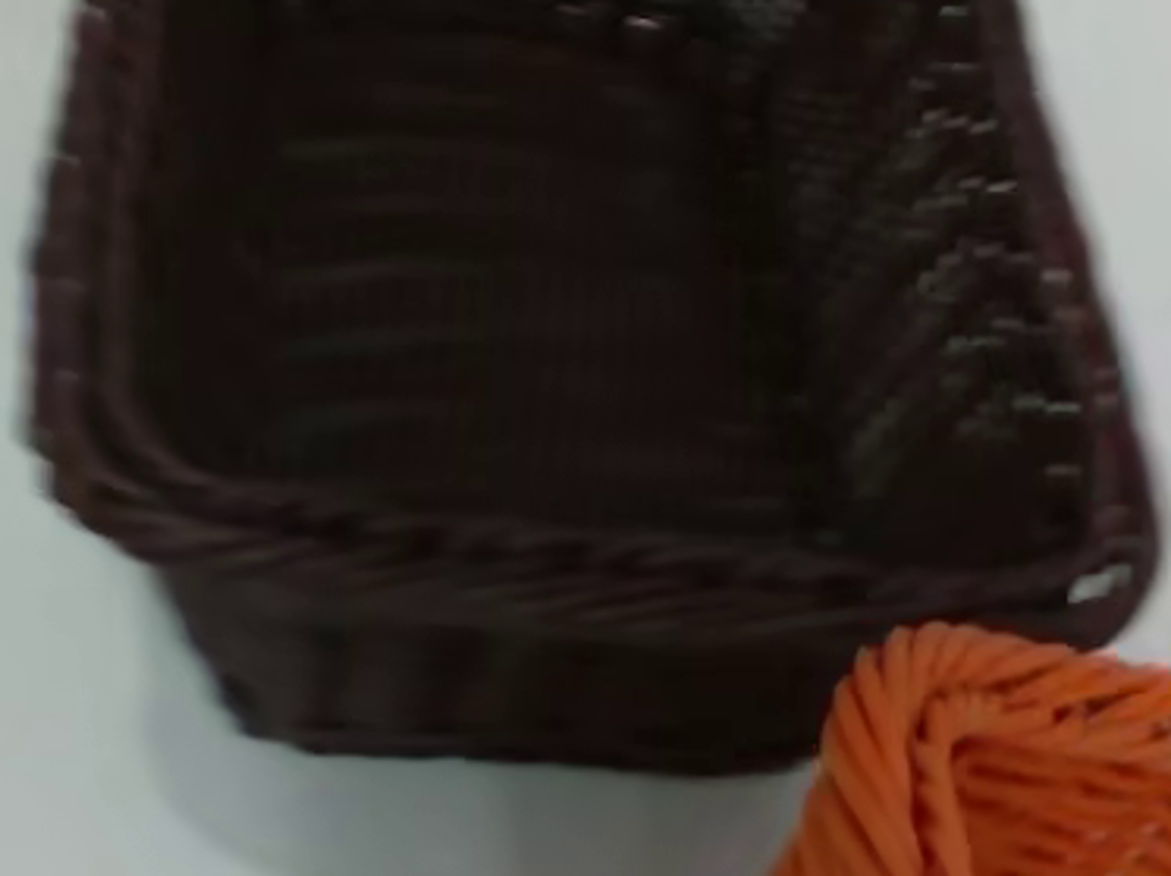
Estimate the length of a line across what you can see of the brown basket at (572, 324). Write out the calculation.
Real size: about 20.4 cm
Edges: (45, 230), (1075, 230)
Size in the image = 1075 - 45 = 1030 px
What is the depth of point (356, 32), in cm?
51.0
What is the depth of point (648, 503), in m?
0.434
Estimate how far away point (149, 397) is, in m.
0.322
